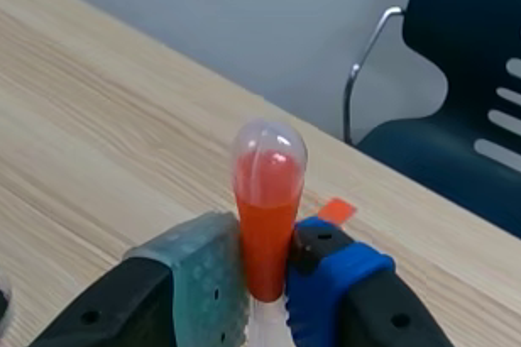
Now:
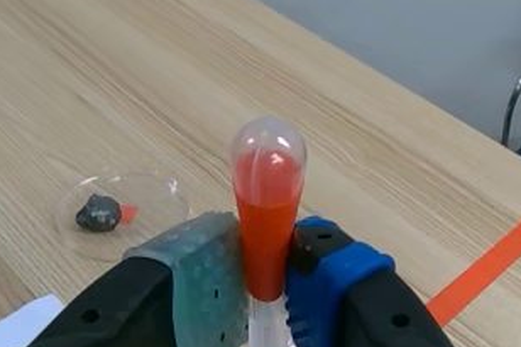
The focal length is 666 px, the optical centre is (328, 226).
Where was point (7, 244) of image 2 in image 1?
out of view
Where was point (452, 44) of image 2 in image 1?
[287, 34]
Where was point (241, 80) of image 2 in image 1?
[2, 62]
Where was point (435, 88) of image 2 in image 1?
[275, 81]
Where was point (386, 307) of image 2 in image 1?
on the gripper
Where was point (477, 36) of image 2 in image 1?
[312, 24]
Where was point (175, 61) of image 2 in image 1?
out of view
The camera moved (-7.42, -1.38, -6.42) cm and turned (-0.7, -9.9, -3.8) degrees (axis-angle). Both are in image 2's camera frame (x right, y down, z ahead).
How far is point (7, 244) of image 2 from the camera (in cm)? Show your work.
Match in image 1: out of view, so can't triangulate
Depth by eye ~ 44.3 cm
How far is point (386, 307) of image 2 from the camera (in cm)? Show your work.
Match in image 1: it moves with the camera, so can't triangulate
Depth by eye ~ 8.9 cm
